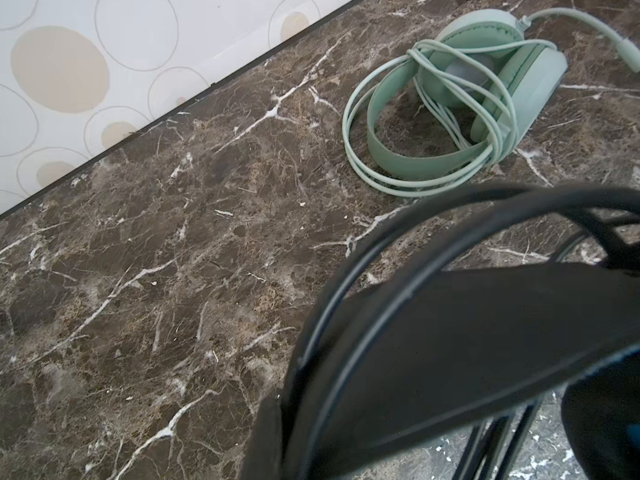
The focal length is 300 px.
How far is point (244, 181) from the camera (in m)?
0.408
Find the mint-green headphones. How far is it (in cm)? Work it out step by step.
Location: (481, 50)
Edges: (445, 27), (519, 141)
Apparent size = sqrt((519 - 445)^2 + (141 - 27)^2) = 136 px
Real size: about 14.5 cm
Distance from the camera = focal length * real size / apparent size = 300 * 14.5 / 136 = 32.0 cm
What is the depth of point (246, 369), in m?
0.326
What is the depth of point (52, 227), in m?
0.428
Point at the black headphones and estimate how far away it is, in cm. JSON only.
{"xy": [610, 313], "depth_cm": 7.6}
